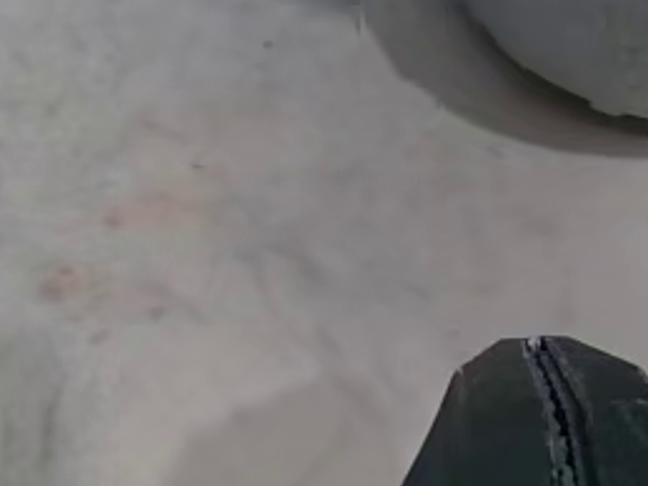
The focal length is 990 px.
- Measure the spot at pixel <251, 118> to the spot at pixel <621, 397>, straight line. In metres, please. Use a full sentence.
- From the spot at pixel <251, 118> to the spot at pixel <621, 397> it is 0.089 metres.
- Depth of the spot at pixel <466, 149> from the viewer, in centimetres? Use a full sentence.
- The spot at pixel <466, 149> lies at roughly 14.9 centimetres from the camera.
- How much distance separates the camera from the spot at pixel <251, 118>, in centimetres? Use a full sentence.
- In camera coordinates, the spot at pixel <251, 118> has a depth of 15.2 centimetres.
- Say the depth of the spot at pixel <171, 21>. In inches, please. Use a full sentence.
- The spot at pixel <171, 21> has a depth from the camera of 6.5 inches.
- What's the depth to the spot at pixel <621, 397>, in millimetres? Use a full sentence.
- The camera is separated from the spot at pixel <621, 397> by 76 millimetres.
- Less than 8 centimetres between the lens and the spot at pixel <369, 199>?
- No
